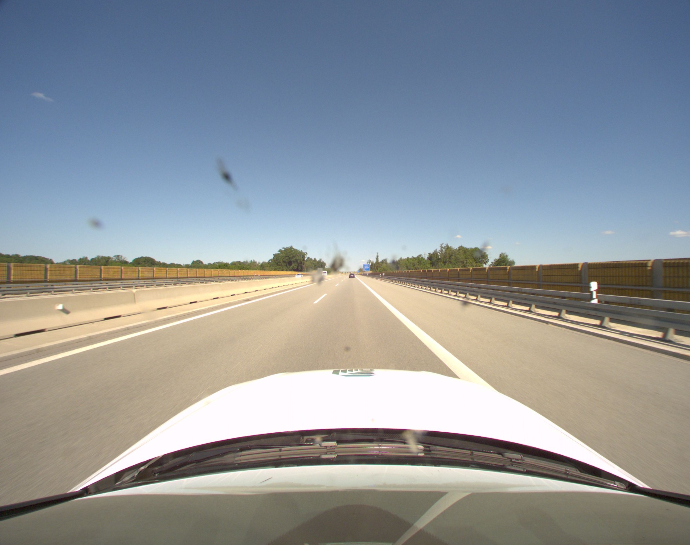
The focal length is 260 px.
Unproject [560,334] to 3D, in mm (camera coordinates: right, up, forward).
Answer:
(5011, -1491, 6145)

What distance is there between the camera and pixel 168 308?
10.3m

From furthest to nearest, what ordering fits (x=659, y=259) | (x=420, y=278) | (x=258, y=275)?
1. (x=258, y=275)
2. (x=420, y=278)
3. (x=659, y=259)

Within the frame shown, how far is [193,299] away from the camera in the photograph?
1211 centimetres

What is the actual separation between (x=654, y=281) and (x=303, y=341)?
9.02 m

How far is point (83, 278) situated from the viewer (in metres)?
21.4

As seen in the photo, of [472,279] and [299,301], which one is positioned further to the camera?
[472,279]

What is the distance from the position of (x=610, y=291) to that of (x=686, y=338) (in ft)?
8.55

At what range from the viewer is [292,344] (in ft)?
18.2

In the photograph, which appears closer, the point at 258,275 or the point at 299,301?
the point at 299,301

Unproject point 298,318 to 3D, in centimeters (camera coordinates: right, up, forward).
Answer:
(-179, -162, 896)

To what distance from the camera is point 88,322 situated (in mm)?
7227

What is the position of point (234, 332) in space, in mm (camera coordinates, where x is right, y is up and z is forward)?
(-3022, -1590, 6764)

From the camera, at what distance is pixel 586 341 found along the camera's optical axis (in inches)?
216

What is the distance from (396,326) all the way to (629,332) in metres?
5.28

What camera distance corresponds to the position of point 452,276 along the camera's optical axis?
19.8m

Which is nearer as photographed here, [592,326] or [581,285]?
[592,326]

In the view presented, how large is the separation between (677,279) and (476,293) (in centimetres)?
709

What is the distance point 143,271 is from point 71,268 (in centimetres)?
707

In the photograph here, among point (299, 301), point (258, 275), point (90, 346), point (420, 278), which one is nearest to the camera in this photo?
point (90, 346)

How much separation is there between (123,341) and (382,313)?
294 inches

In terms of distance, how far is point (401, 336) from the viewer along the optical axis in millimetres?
6184

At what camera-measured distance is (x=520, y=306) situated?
1038 cm
